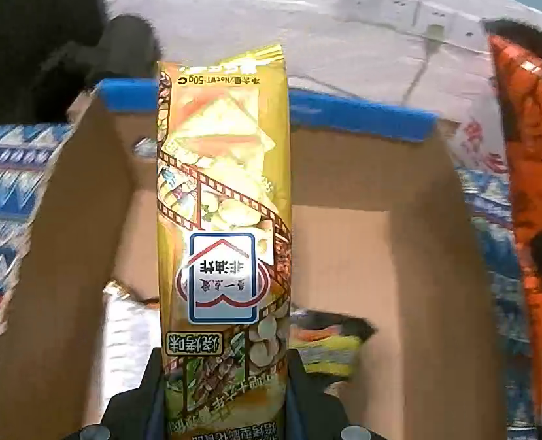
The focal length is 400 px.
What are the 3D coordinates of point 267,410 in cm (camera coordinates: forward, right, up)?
(9.3, 0.0, -4.8)

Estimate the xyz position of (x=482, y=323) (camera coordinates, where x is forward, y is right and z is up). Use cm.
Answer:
(17.6, 10.7, -4.9)

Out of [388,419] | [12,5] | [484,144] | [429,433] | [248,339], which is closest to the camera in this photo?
[248,339]

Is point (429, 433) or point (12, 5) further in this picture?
point (12, 5)

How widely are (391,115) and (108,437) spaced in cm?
23.3

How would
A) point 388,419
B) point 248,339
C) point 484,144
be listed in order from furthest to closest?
point 484,144 → point 388,419 → point 248,339

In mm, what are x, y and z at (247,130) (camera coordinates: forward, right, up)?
(109, -6, 25)

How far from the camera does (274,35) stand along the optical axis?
2.671ft

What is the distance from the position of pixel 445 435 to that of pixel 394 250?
0.153 meters

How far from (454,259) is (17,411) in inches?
9.41

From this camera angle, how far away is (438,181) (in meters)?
0.240

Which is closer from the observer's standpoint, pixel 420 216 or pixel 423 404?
pixel 423 404

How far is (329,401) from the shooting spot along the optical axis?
0.298ft

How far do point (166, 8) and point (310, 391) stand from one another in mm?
869

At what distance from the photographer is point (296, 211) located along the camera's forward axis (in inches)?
12.64

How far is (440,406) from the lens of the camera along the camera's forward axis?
7.77 inches

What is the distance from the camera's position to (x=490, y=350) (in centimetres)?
16.5

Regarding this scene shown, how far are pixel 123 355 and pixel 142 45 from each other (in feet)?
2.363

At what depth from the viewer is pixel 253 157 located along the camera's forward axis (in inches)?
4.23

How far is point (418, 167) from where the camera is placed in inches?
10.55

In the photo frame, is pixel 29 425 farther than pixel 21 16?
No

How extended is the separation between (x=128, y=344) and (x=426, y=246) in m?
0.193

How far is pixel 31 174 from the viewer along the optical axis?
1.024 ft
